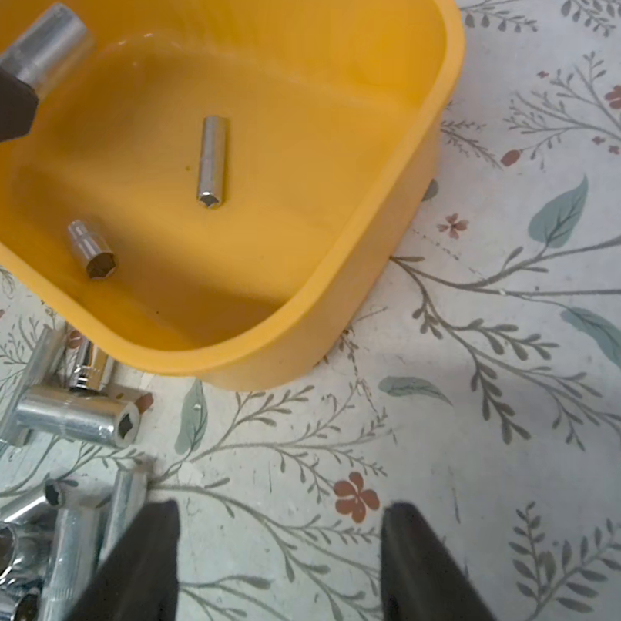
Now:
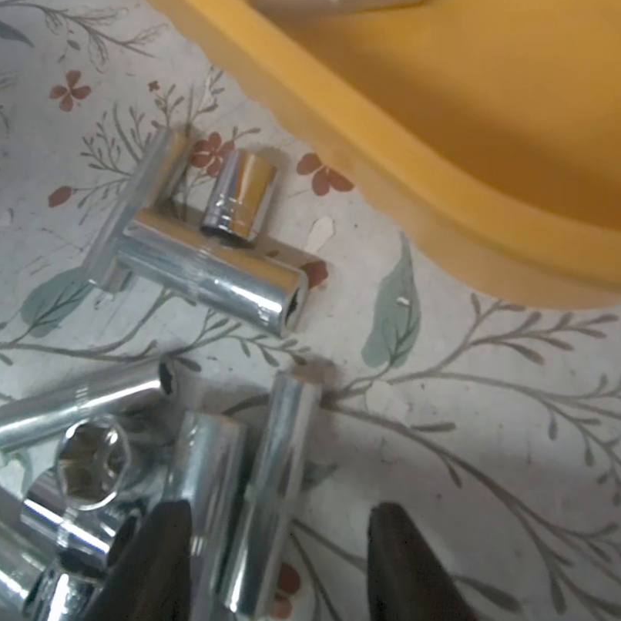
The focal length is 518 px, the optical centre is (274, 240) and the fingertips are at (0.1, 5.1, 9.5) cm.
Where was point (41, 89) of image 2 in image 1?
out of view
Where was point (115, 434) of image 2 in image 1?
[13, 534]
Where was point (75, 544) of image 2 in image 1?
out of view
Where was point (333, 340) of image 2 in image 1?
[158, 442]
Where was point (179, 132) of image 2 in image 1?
[58, 328]
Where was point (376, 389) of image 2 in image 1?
[183, 468]
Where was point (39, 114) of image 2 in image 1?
out of view
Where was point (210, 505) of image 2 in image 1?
[79, 566]
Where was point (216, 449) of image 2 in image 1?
[80, 529]
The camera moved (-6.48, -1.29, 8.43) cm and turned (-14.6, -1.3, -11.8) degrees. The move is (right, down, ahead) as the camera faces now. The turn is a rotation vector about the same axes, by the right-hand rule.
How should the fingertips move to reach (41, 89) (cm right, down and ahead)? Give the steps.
In image 1: out of view, so can't triangulate
Estimated depth ≈ 17.9 cm
Right of the camera ≈ -8.1 cm
Down from the camera ≈ -4.9 cm
From the fingertips = (right, down, depth) − fingertips = (-8.1, -4.9, 17.9) − (0.1, 5.1, 9.5) = (-8.2, -10.0, 8.4) cm
Between the fingers? no
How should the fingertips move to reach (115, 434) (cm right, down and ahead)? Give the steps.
In image 1: (13, 534)
Lens distortion: small, but non-square pixels can throw off triangulation
Estimated depth ≈ 11.6 cm
Right of the camera ≈ -3.6 cm
Down from the camera ≈ 4.1 cm
From the fingertips = (right, down, depth) − fingertips = (-3.6, 4.1, 11.6) − (0.1, 5.1, 9.5) = (-3.7, -1.0, 2.1) cm
Between the fingers? no
